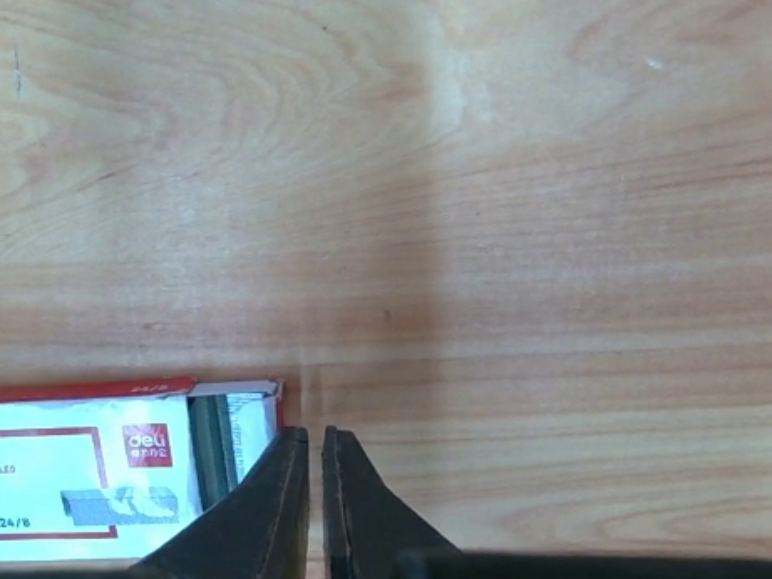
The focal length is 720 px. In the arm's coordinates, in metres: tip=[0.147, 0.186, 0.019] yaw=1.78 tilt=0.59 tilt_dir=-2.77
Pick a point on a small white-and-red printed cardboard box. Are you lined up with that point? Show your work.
Small white-and-red printed cardboard box: pixel (59, 464)
Spot straight below the gripper: (295, 429)
Offset right in the image ≈ -0.050 m
Offset up in the image ≈ -0.005 m
Image right, in the arm's axes = (cos(yaw), sin(yaw)) = (cos(1.78), sin(1.78)) = (-0.208, 0.978)
Image up, in the arm's axes = (-sin(yaw), cos(yaw)) = (-0.978, -0.208)
Move = offset right * image right + offset up * image up = -0.050 * (-0.208, 0.978) + (-0.005) * (-0.978, -0.208) = (0.015, -0.048) m
Goal = tip + move = (0.147, 0.186) + (0.015, -0.048) = (0.162, 0.138) m
Distance to move = sqrt(0.015^2 + (-0.048)^2) = 0.050 m
Lined up (within 0.02 m)? 0.050 >= 0.02, so no
